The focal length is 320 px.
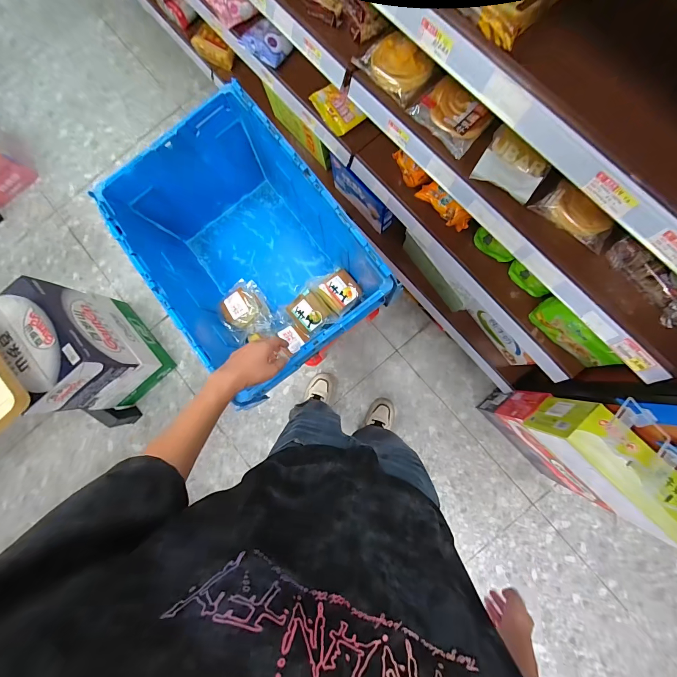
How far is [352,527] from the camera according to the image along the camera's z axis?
313mm

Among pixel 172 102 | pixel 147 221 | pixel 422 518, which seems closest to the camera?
pixel 422 518

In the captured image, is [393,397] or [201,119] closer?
[201,119]

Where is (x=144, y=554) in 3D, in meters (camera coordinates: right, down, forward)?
(-0.151, 0.168, 0.249)

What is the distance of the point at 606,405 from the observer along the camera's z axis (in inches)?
27.82

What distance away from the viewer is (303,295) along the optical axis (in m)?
0.861

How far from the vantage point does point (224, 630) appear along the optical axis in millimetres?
182

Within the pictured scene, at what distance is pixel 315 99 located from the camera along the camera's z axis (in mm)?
996

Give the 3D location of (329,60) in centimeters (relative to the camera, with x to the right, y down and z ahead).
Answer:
(-2.0, -64.4, 74.2)

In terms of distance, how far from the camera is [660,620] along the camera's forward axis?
1.213 metres

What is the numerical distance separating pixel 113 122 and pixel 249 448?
181.0 centimetres

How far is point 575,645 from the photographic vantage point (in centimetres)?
121.8

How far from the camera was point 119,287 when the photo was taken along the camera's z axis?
1536mm

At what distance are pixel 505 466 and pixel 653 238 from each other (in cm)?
113.0

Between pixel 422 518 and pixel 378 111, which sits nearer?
pixel 422 518

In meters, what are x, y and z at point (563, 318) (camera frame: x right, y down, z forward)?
(0.538, -0.048, 0.765)

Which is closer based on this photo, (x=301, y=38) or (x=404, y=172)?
(x=301, y=38)

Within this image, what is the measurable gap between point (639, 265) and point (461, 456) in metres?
0.965

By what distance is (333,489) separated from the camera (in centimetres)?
38.6

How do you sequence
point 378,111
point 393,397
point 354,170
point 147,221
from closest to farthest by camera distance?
1. point 378,111
2. point 147,221
3. point 354,170
4. point 393,397

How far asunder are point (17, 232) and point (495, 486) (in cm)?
261.2

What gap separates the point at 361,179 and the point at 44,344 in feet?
3.721

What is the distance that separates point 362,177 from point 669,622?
198.8 centimetres
